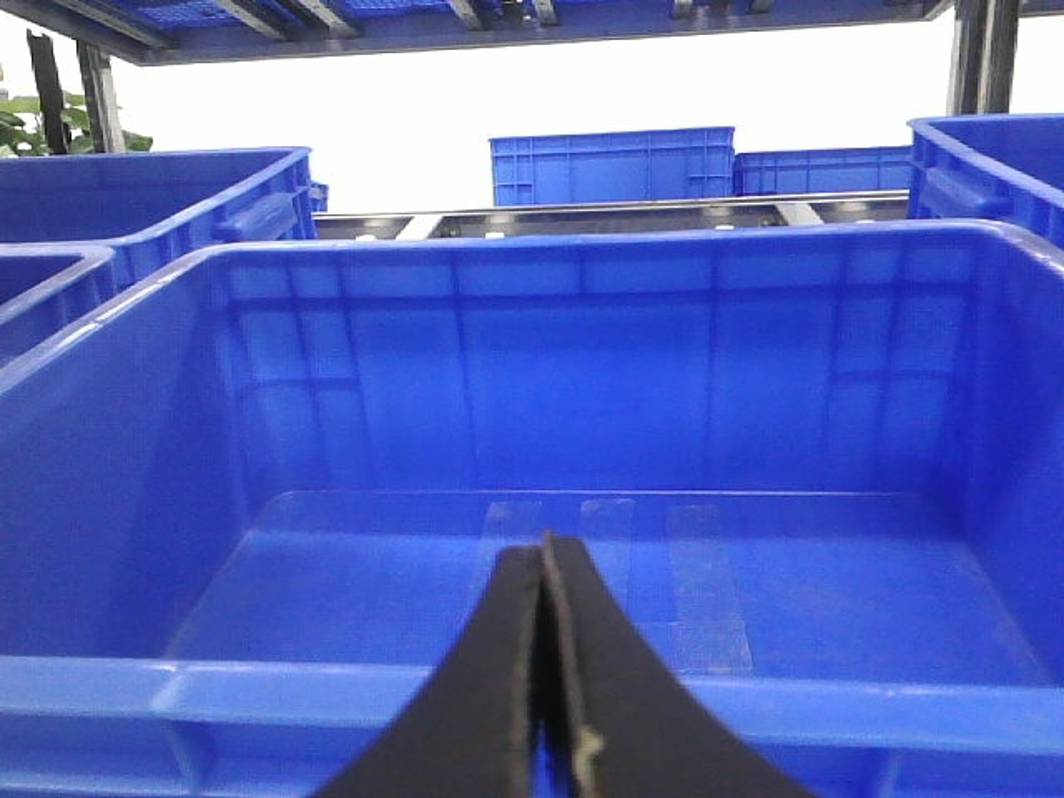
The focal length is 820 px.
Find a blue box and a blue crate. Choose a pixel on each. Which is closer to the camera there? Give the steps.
Blue box: pixel (855, 167), depth ≈ 172.9 cm
Blue crate: pixel (652, 165), depth ≈ 144.5 cm
Compare the depths: 144.5 < 172.9
Closer: blue crate
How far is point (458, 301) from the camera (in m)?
0.452
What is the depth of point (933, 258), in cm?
42.0
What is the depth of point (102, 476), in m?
0.353
